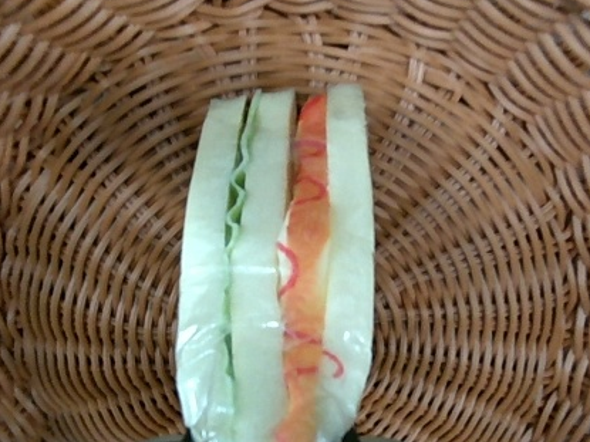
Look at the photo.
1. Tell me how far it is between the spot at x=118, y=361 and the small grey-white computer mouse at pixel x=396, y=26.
I don't see the small grey-white computer mouse anywhere in the frame.
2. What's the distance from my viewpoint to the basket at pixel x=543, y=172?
19.3 cm
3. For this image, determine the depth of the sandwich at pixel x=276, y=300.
13.3 cm
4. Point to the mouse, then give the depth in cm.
This image doesn't seem to have a mouse in it.
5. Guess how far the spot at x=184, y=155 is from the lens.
19.3 cm
